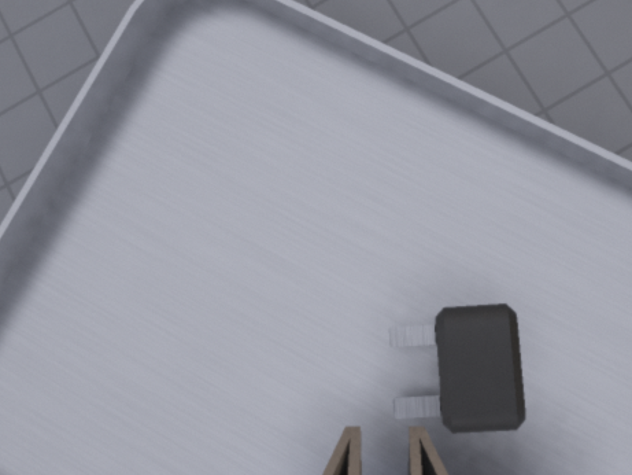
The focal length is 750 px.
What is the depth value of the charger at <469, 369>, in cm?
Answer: 22.3 centimetres.
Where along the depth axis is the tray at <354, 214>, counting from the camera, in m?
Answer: 0.261 metres.
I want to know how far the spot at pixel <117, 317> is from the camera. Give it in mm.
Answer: 271 millimetres.
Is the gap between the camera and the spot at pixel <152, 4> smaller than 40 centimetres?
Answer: Yes.
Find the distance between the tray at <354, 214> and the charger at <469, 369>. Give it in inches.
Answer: 2.7 inches.
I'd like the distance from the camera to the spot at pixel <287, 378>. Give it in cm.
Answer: 25.8 centimetres.
